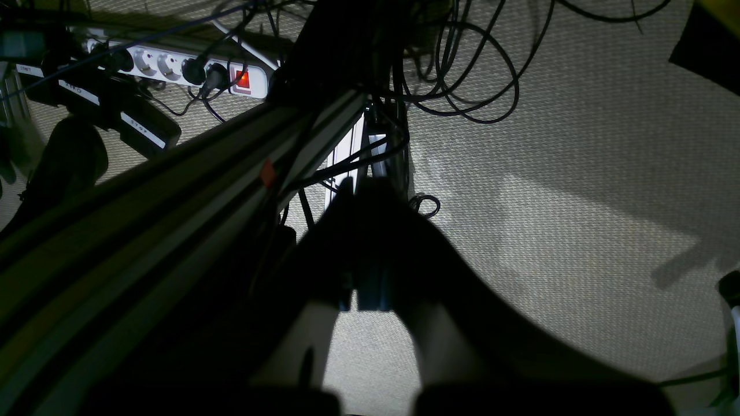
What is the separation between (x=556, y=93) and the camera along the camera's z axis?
0.46 metres

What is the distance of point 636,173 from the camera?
0.50m

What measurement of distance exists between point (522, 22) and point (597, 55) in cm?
11.3

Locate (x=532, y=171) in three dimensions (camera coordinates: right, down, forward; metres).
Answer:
(0.268, -0.062, 0.527)

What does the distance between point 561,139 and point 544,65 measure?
118 mm

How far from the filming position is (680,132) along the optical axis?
0.46 meters

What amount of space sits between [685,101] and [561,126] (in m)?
0.16

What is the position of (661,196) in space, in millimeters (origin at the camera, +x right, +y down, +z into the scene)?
(476, -20, 515)

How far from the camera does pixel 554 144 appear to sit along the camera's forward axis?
499mm

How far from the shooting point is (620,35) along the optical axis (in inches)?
16.27

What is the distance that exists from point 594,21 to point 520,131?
162 millimetres

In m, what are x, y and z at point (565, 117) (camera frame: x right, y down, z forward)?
(0.291, -0.138, 0.475)

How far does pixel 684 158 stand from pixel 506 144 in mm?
264

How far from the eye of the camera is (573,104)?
46.5cm

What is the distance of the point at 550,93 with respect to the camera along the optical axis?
46.2 centimetres

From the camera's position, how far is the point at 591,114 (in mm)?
468

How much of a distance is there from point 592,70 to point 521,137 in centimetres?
12.4

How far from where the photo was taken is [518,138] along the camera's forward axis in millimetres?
502
